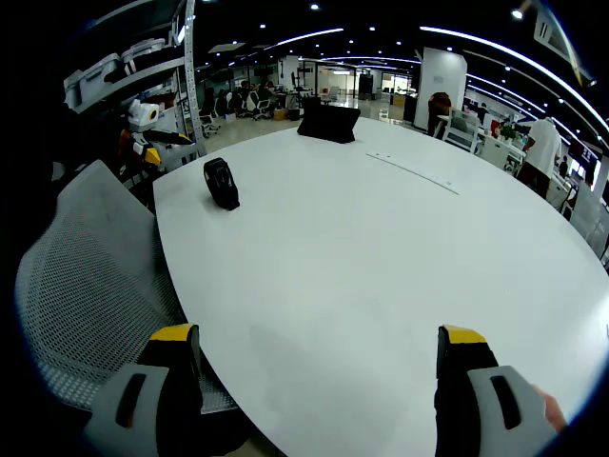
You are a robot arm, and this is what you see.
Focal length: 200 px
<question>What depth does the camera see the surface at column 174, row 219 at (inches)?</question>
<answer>13.8 inches</answer>
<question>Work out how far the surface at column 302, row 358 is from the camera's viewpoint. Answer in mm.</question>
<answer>177 millimeters</answer>
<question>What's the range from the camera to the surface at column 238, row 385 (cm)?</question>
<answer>15.0 centimeters</answer>
